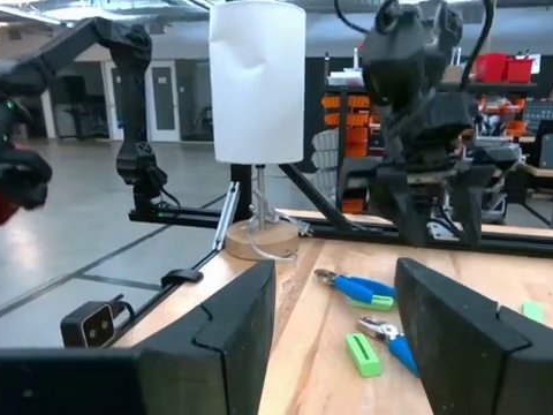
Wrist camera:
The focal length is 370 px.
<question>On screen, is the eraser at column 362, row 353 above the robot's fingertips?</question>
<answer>No.</answer>
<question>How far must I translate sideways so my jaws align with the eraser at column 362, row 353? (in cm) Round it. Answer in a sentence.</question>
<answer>Measured sideways from the fingers, the position of the eraser at column 362, row 353 is 6 cm right.</answer>
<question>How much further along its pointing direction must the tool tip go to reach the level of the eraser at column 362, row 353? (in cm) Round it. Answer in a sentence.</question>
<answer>Looking down the gripper's axis, the fingertips are behind the eraser at column 362, row 353 by 23 cm.</answer>
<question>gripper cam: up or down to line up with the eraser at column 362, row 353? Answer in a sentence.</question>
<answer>As shown by the wrist cam, the gripper reaches the eraser at column 362, row 353 in aim by moving down.</answer>
